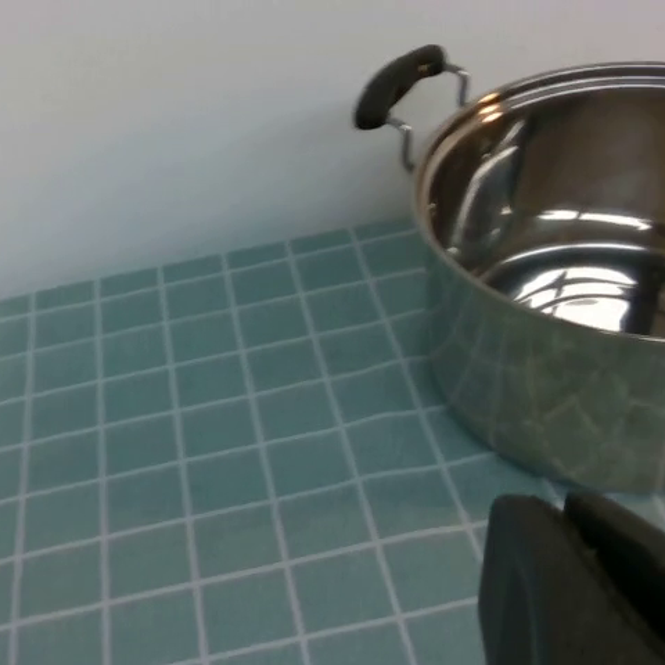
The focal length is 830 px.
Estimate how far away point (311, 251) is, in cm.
64.1
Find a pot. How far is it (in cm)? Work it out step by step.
Position in the image: (543, 180)
Edge pixels: (513, 83), (513, 459)
Size in the image = 459 - 83 = 376 px
Physical size ≈ 22.4 cm
Depth = focal length × physical size / size in the image = 830 × 22.4 / 376 = 49.4 cm
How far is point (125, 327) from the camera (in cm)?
61.1
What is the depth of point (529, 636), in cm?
8.4
